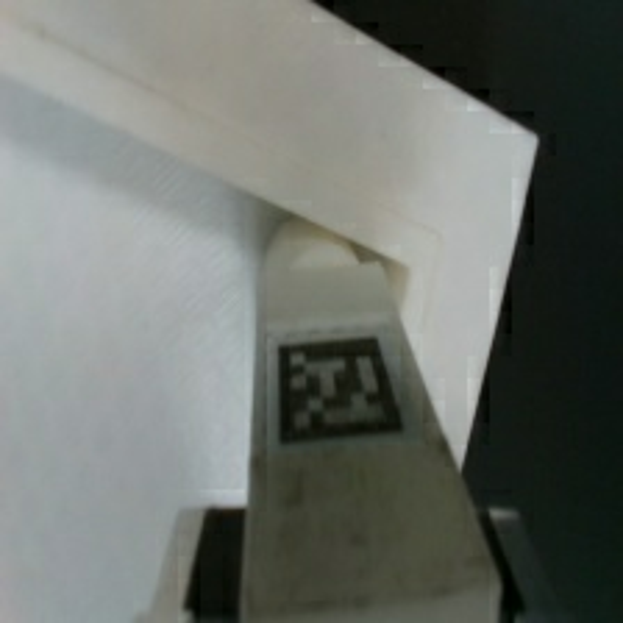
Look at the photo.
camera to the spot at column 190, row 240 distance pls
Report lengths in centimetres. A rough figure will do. Around 13 centimetres.
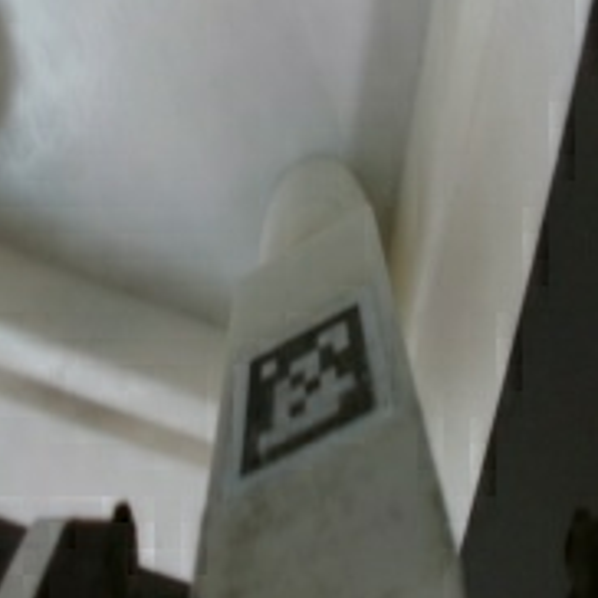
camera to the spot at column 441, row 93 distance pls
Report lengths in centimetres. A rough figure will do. Around 11 centimetres.
